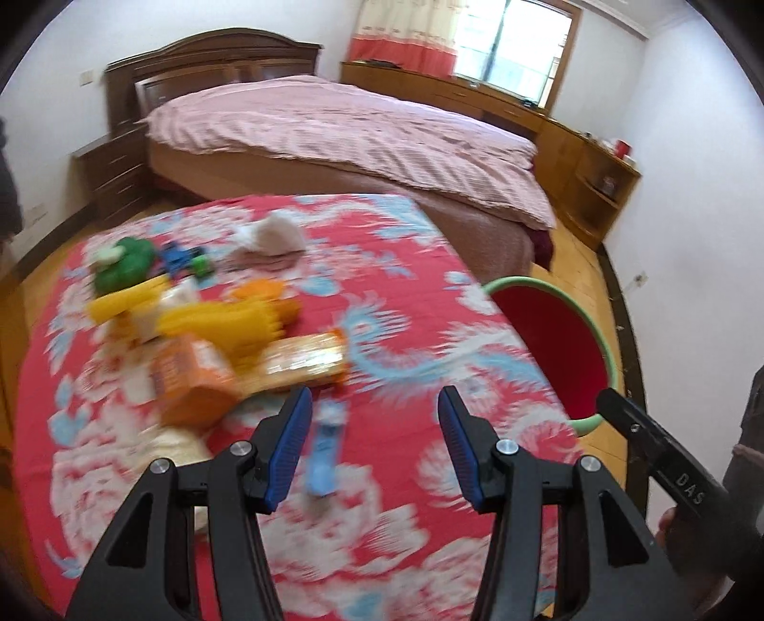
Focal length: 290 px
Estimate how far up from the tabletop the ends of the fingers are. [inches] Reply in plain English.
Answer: The drop is 3.3 inches.
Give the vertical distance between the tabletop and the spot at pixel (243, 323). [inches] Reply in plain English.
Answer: Its height is 1.9 inches.
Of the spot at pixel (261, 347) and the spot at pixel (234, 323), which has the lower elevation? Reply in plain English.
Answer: The spot at pixel (261, 347) is lower.
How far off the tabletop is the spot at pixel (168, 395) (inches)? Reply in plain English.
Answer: It's 1.8 inches up.
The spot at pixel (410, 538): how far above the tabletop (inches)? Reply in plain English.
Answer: It's 0.0 inches up.
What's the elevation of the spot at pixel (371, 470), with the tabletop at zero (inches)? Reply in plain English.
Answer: It's 0.0 inches up.
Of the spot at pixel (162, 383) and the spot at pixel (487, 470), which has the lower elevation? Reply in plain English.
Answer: The spot at pixel (162, 383) is lower.
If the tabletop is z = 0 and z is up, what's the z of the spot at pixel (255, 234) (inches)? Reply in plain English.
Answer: It's 1.2 inches up.
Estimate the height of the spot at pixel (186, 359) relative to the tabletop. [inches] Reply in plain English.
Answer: It's 2.2 inches up.
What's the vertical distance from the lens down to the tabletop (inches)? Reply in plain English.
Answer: It's 7.9 inches up.
